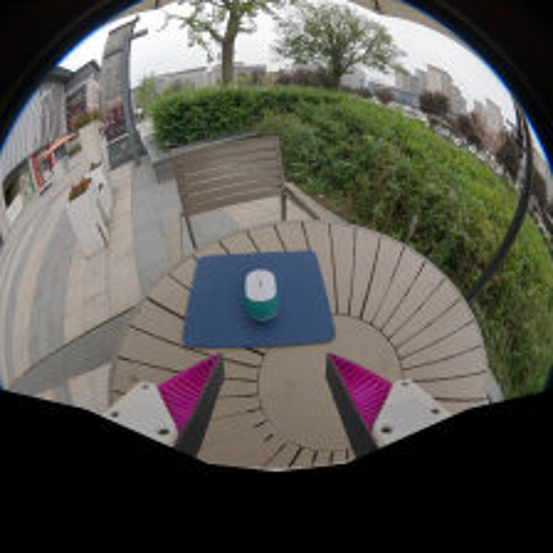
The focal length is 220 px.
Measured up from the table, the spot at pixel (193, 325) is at 0 cm.
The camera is 33 cm above the table.
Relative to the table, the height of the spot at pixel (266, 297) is 4 cm.
